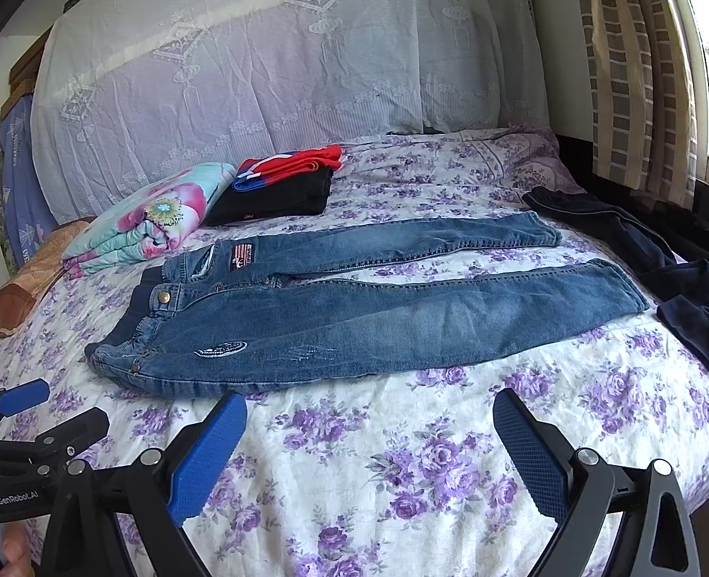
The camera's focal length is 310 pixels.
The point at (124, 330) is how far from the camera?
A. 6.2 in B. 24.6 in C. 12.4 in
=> C
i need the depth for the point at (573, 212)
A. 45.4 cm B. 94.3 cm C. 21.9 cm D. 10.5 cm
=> A
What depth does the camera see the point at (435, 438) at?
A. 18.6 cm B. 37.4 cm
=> A
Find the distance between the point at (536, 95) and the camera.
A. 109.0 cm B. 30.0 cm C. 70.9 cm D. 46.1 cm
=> C
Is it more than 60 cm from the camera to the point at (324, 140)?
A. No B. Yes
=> B
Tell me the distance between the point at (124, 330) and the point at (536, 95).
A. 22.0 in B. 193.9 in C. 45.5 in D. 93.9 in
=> C
